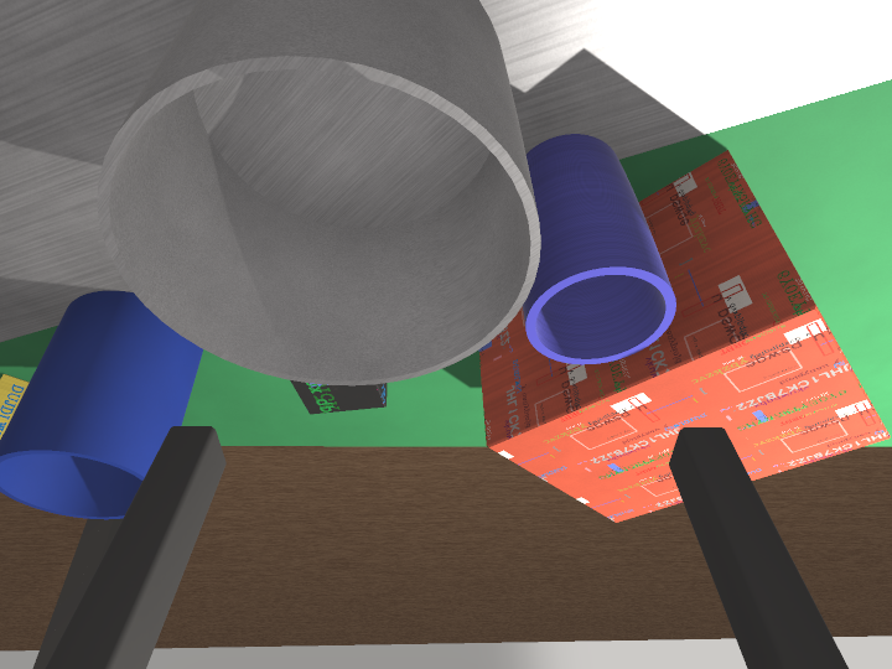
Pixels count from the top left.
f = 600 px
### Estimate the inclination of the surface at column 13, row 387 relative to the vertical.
approx. 0 deg

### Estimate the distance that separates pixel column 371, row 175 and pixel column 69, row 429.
approx. 17.1cm

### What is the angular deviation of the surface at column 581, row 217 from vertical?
approx. 1 deg

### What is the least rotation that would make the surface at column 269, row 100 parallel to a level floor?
approx. 0 deg

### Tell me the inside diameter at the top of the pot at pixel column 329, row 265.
approx. 11.8cm

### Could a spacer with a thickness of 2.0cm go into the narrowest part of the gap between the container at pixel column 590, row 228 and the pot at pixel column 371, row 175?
no

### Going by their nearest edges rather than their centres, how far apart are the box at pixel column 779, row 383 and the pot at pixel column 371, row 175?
approx. 6.0cm

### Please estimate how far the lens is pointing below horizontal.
approx. 40 deg

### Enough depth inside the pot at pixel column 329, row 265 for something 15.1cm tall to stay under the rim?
no

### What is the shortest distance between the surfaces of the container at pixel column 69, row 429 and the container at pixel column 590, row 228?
approx. 18.7cm

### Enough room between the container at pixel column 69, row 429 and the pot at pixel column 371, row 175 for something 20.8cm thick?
no

